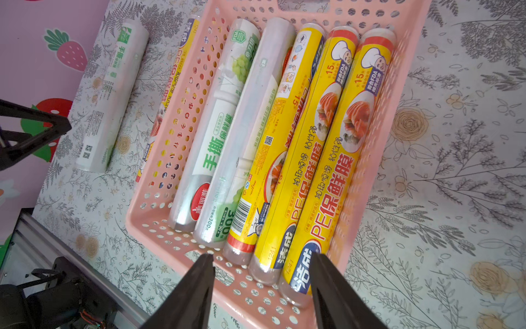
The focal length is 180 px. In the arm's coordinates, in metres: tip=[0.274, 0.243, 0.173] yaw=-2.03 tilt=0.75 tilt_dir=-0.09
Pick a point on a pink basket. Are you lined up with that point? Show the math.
Pink basket: at (254, 303)
Spot straight below the gripper: (296, 234)
Offset right in the image ≈ -0.040 m
Offset up in the image ≈ -0.061 m
Image right, in the arm's axes = (cos(yaw), sin(yaw)) = (cos(-2.03), sin(-2.03)) = (-0.443, -0.896)
Image up, in the arm's axes = (-sin(yaw), cos(yaw)) = (0.896, -0.443)
Move = offset right · image right + offset up · image up = -0.040 · (-0.443, -0.896) + (-0.061) · (0.896, -0.443) = (-0.037, 0.063) m
New position = tip + move = (0.274, 0.243) + (-0.037, 0.063) = (0.237, 0.306) m
Length of the move = √((-0.037)² + 0.063²) = 0.073 m
Lined up (within 0.02 m)? 0.073 ≥ 0.02, so no
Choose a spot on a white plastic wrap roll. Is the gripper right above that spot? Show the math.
White plastic wrap roll: at (106, 115)
Spot straight below the gripper: (296, 234)
Offset right in the image ≈ -0.371 m
Offset up in the image ≈ 0.193 m
Image right, in the arm's axes = (cos(yaw), sin(yaw)) = (cos(-2.03), sin(-2.03)) = (-0.443, -0.896)
Image up, in the arm's axes = (-sin(yaw), cos(yaw)) = (0.896, -0.443)
Move = offset right · image right + offset up · image up = -0.371 · (-0.443, -0.896) + 0.193 · (0.896, -0.443) = (0.337, 0.247) m
New position = tip + move = (0.274, 0.243) + (0.337, 0.247) = (0.611, 0.490) m
Length of the move = √(0.337² + 0.247²) = 0.418 m
Lined up (within 0.02 m)? 0.418 ≥ 0.02, so no
